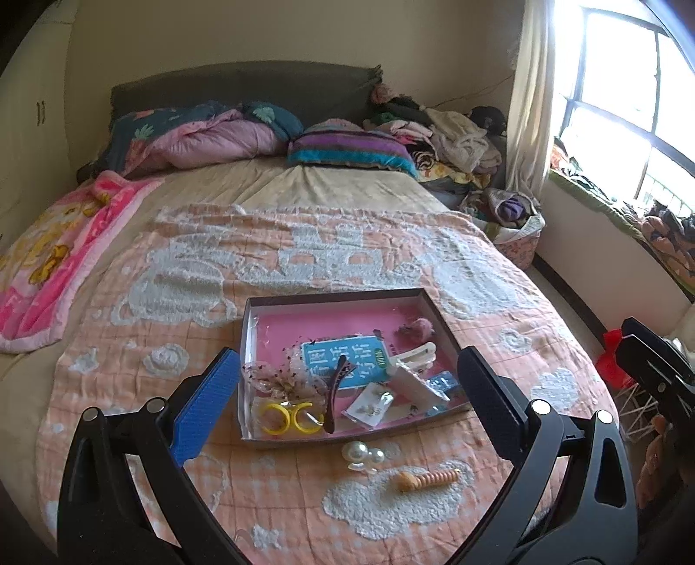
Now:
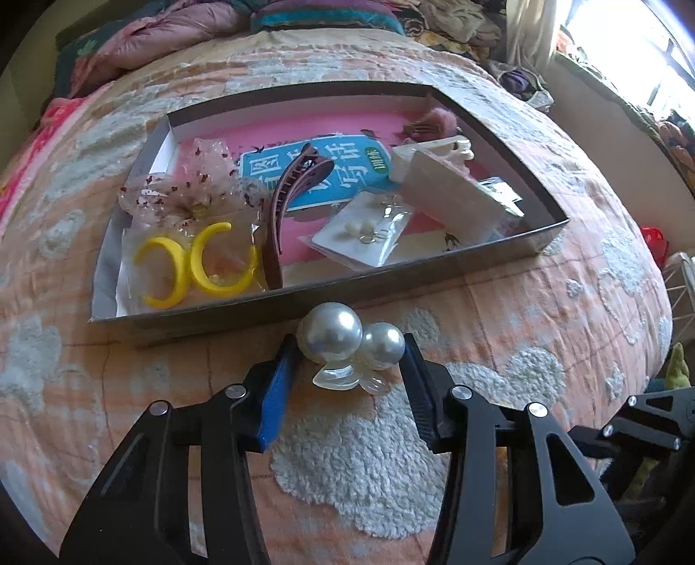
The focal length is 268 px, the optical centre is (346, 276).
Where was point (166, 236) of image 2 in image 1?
[279, 404]
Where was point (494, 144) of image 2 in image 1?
[453, 342]
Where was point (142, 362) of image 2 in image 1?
[257, 456]
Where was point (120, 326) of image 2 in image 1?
[259, 442]
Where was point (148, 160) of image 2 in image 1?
[245, 338]
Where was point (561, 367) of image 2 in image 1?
[471, 470]
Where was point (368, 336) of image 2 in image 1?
[370, 453]
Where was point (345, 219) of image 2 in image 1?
[361, 402]
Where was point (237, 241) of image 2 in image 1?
[314, 411]
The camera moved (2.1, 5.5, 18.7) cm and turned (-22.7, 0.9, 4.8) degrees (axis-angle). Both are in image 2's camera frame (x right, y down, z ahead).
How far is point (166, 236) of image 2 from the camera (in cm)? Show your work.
Match in image 1: (279, 404)
Lens distortion: too large to triangulate
Estimated depth ≈ 11.8 cm
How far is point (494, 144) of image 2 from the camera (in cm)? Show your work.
Match in image 1: (453, 342)
Lens distortion: too large to triangulate
Estimated depth ≈ 19.5 cm
